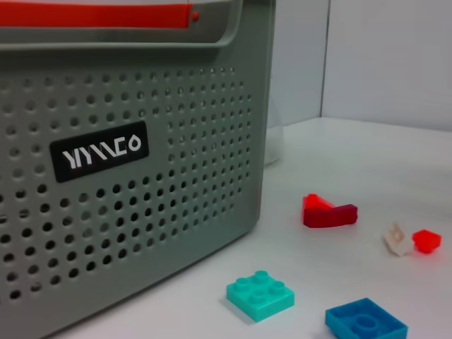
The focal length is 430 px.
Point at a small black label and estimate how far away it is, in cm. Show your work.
Position in the image: (85, 155)
Edge pixels: (53, 163), (147, 141)
Size in the image = √((147 − 53)² + (163 − 141)²) = 97 px
Actual size ≈ 5.6 cm
Depth = focal length × actual size / size in the image = 430 × 5.6 / 97 = 24.8 cm
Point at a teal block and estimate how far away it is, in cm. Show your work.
Position in the image: (261, 296)
Edge pixels: (237, 305), (283, 283)
Size in the image = √((283 − 237)² + (305 − 283)²) = 51 px
Actual size ≈ 3.3 cm
Depth = focal length × actual size / size in the image = 430 × 3.3 / 51 = 27.8 cm
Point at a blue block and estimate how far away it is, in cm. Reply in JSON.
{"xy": [360, 319], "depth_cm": 24.4}
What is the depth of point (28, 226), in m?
0.215
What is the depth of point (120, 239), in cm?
25.8
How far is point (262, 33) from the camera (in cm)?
31.6
